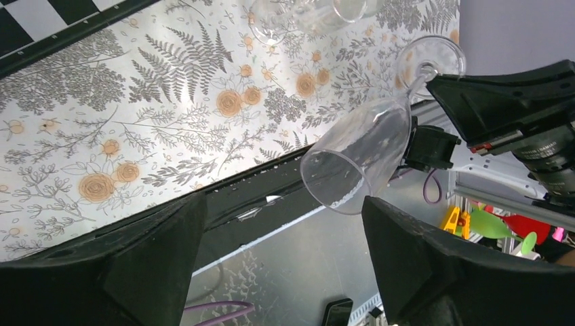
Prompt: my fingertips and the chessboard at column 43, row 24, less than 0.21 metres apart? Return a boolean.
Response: False

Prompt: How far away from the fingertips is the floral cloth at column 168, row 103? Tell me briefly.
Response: That's about 0.322 metres.

